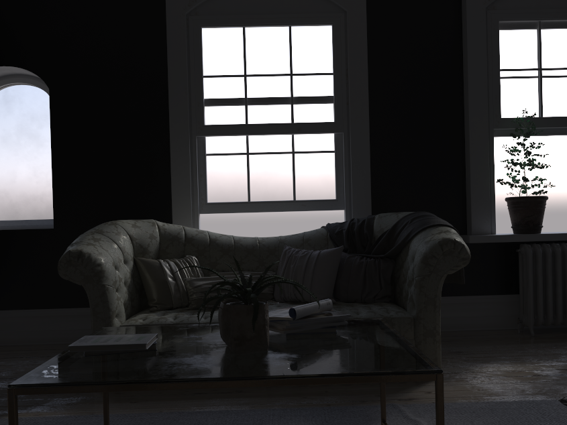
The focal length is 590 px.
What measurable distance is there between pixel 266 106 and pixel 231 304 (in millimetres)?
3401

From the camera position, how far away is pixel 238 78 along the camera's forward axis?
18.3 ft

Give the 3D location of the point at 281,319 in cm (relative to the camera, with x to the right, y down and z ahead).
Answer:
(-1, 47, 259)

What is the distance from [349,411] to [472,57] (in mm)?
3682

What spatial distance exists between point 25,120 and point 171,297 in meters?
2.77

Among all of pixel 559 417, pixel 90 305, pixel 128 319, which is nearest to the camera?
pixel 559 417

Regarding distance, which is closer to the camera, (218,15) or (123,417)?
(123,417)

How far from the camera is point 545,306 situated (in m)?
5.39

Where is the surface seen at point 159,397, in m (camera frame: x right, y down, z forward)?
(-0.78, 1.16, 3.71)

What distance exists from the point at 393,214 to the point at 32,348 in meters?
3.44

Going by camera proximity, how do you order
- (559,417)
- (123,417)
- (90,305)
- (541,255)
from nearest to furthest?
(559,417), (123,417), (90,305), (541,255)

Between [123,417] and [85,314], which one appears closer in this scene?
[123,417]

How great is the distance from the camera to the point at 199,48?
554cm

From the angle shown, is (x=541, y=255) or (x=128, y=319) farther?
(x=541, y=255)

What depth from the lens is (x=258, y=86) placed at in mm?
5572

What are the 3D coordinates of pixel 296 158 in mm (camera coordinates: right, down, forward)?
(120, -508, 5624)

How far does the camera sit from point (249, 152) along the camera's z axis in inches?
221

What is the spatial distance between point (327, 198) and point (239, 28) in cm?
177

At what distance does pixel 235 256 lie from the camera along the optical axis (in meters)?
4.94

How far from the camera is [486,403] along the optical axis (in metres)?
3.37

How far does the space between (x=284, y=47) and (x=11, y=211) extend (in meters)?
3.13

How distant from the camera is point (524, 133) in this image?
5.64m

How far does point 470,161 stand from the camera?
18.2 ft
